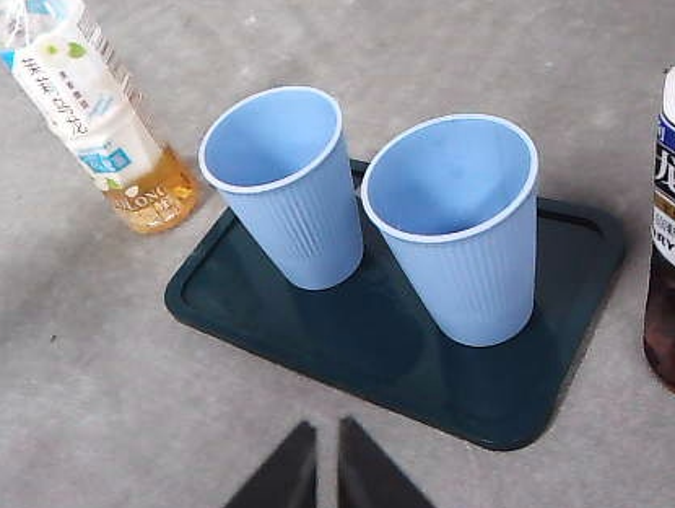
The range from the camera to point [462, 214] is 40.8cm.
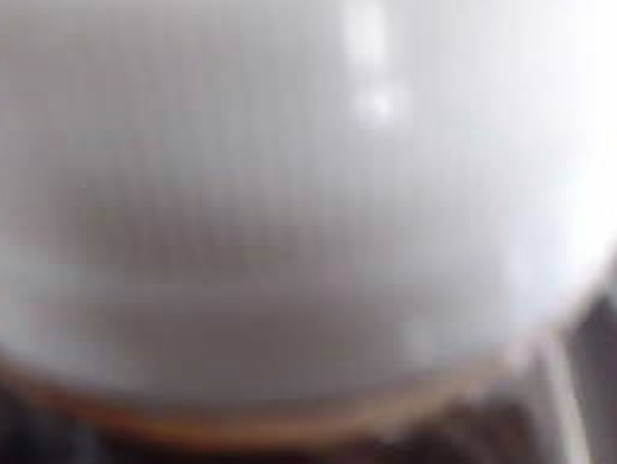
The range from the camera to point [82, 85] is 25.3cm.
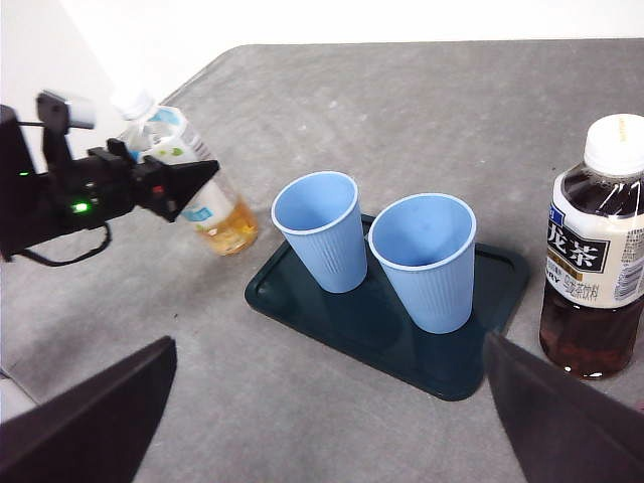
The range from the camera to point [16, 268] is 68.9cm.
